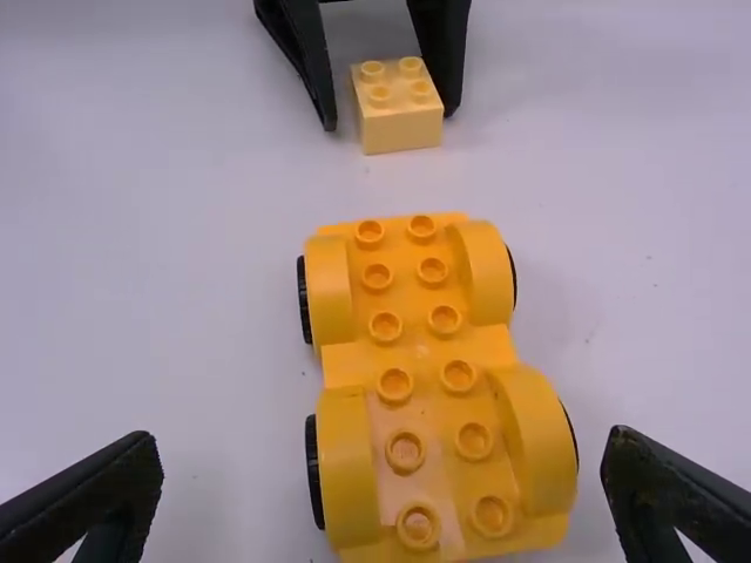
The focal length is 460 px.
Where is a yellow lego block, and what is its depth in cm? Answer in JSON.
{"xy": [400, 106], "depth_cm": 17.8}
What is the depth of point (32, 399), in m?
0.136
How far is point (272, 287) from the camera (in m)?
0.158
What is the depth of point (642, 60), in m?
0.232
